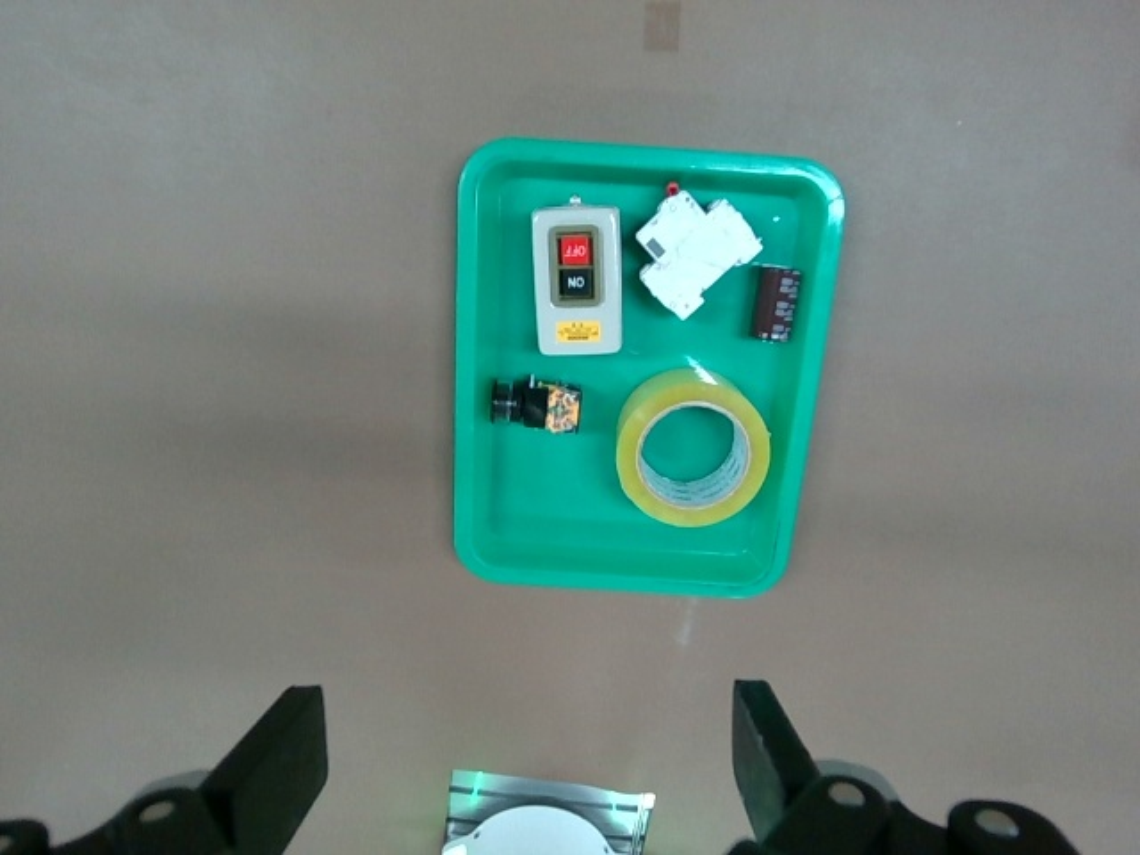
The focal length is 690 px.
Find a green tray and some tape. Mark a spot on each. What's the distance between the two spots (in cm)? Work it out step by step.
Green tray: at (517, 517), depth ≈ 56.5 cm
Tape: at (695, 451), depth ≈ 54.5 cm
Offset across the image ≈ 15.2 cm
Depth offset = 56.5 - 54.5 = 2.0 cm
Total distance = √(offset across the image² + depth offset²) = √(15.2² + 2.0²) = 15.3 cm
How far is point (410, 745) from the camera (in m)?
0.638
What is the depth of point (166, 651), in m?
0.612
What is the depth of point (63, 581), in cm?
59.2
